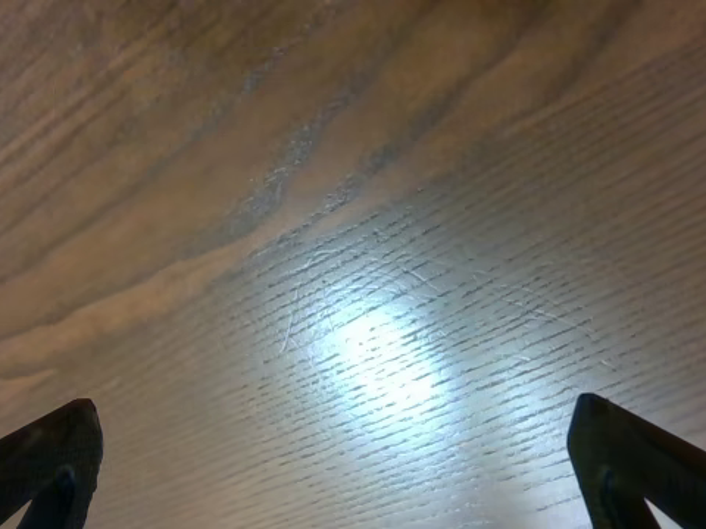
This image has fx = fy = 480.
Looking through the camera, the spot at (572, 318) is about 18 cm away.
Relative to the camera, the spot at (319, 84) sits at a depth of 16 cm.
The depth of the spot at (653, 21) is 14 cm.
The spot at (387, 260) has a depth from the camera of 18 cm.
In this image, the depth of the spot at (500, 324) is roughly 19 cm.
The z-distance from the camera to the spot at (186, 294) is 19 cm.
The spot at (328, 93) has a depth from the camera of 16 cm.
